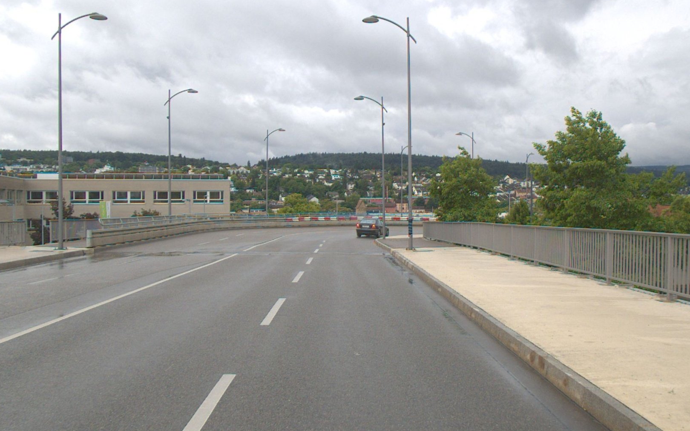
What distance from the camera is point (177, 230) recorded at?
42.7 meters

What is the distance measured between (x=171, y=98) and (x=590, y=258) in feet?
112

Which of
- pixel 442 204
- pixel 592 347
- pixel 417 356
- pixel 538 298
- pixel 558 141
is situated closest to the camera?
pixel 592 347

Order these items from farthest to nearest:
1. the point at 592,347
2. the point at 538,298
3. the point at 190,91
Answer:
1. the point at 190,91
2. the point at 538,298
3. the point at 592,347

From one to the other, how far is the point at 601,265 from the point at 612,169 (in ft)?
49.7

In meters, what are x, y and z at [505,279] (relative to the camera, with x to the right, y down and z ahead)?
(3.25, 1.23, 13.83)

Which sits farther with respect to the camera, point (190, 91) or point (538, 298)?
point (190, 91)

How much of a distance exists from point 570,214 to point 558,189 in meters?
2.66

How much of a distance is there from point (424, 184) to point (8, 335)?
31.9m

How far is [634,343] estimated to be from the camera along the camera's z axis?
23.1ft

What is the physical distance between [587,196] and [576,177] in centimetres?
154

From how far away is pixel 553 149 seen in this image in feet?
96.2

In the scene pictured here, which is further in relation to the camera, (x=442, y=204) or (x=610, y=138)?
(x=442, y=204)

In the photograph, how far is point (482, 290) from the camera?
478 inches

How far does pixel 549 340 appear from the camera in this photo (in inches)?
295

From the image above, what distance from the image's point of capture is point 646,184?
2837 cm

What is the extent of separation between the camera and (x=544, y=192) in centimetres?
2874

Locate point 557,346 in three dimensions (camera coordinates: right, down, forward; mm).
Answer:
(2212, 1295, 7114)

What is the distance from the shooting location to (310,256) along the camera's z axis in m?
24.8

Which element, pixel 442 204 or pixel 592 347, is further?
pixel 442 204

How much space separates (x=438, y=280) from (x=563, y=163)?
56.2 ft

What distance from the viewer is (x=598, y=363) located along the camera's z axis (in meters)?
6.24

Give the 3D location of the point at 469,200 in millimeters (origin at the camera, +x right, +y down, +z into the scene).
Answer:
(6844, -796, 37698)
